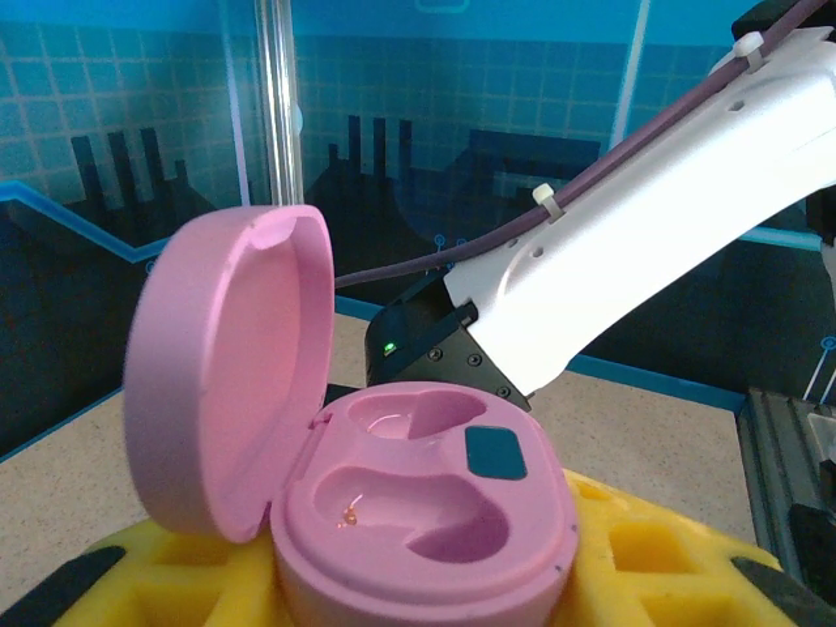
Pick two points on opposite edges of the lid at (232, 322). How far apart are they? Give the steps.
Real size ≈ 3.6 cm
Edge pixels: (204, 532), (248, 208)
Size in pixels = sqrt((248 - 204)^2 + (532 - 208)^2) = 327 px
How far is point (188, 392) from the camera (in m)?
0.046
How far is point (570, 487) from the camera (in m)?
0.074
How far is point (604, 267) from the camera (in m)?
0.207
